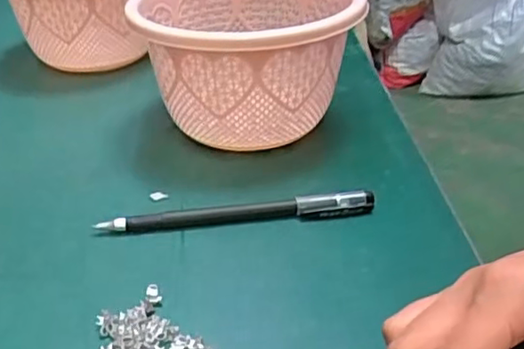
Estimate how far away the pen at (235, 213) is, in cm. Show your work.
Opposite edges: (96, 230), (375, 200)
Physical size parallel to the image plane: about 15.7 cm
Size in pixels = sqrt((375 - 96)^2 + (230 - 200)^2) = 281 px
Focal length: about 630 px
Depth = focal length * physical size / size in pixels = 630 * 15.7 / 281 = 35.2 cm
